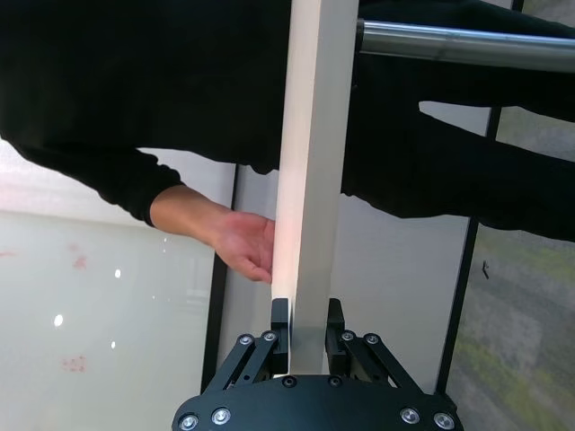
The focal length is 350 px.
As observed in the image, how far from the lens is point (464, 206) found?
2.180ft

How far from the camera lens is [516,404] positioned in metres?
1.144

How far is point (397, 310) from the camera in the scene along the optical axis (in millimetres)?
1481

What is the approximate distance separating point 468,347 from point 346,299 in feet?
1.731

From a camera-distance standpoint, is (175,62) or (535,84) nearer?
(175,62)

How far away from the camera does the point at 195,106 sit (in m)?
0.529

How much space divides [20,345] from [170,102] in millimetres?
1382

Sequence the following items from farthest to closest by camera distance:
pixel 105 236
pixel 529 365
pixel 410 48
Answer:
pixel 105 236
pixel 529 365
pixel 410 48

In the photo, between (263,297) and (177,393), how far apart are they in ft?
1.785

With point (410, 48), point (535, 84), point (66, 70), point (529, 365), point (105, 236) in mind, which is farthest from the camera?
point (105, 236)

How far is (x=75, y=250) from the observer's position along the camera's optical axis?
1.330 meters

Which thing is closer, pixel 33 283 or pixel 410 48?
pixel 410 48

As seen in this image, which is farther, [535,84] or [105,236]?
[105,236]

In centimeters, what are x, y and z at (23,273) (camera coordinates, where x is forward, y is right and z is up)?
(133.3, -99.1, -20.7)

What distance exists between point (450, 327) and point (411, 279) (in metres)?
0.285

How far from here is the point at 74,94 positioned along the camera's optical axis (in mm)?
496

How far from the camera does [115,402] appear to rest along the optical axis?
1.430 metres

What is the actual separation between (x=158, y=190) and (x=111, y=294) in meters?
0.958

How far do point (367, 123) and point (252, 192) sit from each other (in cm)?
80.9

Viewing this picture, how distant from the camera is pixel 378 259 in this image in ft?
4.720

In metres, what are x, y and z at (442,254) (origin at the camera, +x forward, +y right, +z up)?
(1.465, 0.664, -0.148)

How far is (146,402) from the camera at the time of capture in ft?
4.727

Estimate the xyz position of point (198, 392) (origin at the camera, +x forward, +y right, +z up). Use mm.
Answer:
(1453, -354, -721)
